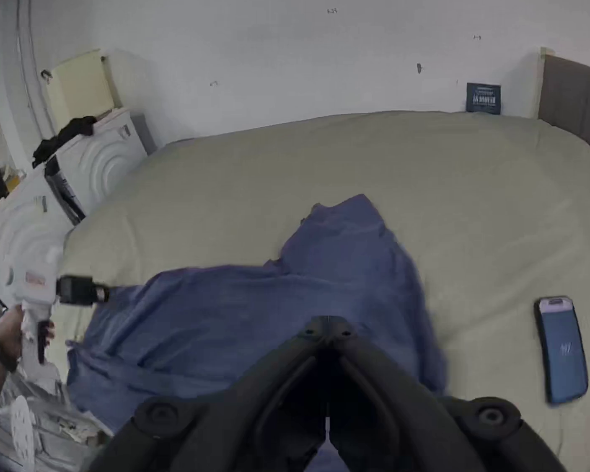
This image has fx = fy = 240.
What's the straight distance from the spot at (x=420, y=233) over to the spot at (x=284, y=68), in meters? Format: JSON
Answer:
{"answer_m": 0.945}
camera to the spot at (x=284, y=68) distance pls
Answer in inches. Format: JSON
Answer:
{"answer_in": 34.8}
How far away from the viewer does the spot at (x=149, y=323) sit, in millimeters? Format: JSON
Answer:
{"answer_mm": 346}
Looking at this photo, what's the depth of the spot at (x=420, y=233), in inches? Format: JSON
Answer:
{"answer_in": 13.7}
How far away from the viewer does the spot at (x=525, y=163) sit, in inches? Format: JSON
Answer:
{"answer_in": 14.8}
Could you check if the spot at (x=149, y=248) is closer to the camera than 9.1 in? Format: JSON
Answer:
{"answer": false}
